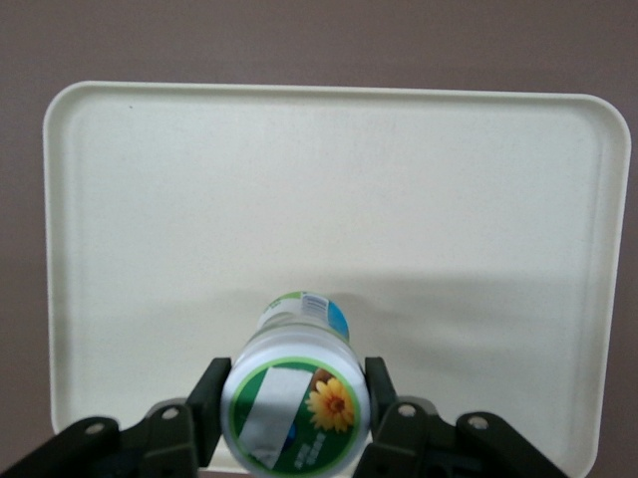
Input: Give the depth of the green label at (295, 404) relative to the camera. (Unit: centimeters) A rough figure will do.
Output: 13
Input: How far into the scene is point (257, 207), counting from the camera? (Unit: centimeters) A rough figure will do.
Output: 27
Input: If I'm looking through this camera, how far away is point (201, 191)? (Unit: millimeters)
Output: 268
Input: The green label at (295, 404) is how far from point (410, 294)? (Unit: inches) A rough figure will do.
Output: 6
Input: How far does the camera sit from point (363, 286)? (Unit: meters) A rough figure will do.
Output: 0.27
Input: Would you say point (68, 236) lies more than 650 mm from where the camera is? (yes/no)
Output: no
